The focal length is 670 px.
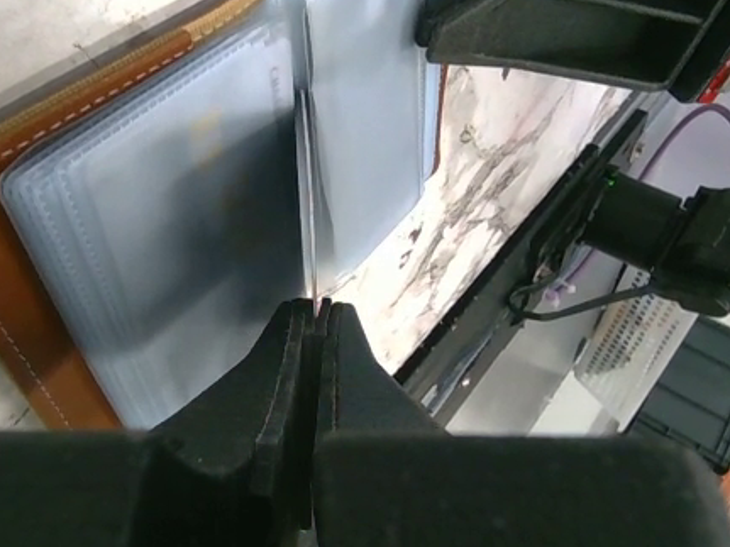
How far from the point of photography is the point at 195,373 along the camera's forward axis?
165mm

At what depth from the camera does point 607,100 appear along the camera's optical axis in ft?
1.472

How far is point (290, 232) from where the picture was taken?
0.173m

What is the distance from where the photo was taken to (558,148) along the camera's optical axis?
1.316 feet

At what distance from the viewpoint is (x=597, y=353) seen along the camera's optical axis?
1.050m

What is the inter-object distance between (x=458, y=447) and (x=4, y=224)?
0.324ft

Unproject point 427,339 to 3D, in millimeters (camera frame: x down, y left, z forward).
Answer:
(38, -36, 387)

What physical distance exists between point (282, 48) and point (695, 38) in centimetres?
13.1

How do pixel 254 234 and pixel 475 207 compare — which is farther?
pixel 475 207

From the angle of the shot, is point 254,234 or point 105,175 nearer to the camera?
point 105,175

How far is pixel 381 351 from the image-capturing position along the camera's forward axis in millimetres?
313

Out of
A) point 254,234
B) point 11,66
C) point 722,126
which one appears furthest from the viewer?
point 722,126

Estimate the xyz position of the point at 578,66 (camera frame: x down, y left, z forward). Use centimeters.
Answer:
(-6.3, -6.5, 20.0)

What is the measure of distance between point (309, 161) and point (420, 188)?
0.075 meters

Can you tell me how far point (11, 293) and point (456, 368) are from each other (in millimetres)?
356

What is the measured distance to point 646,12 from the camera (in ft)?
0.611

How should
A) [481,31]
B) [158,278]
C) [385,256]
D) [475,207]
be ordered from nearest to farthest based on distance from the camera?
[158,278], [481,31], [385,256], [475,207]

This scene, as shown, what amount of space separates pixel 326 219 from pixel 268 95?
51mm

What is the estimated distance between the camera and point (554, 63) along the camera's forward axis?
7.74 inches

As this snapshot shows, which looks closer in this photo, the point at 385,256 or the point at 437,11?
the point at 437,11

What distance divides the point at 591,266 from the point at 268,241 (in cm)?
56.2

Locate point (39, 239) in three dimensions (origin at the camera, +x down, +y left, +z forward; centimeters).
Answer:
(-0.6, 5.4, 10.7)

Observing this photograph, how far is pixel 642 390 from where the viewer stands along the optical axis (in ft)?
3.375
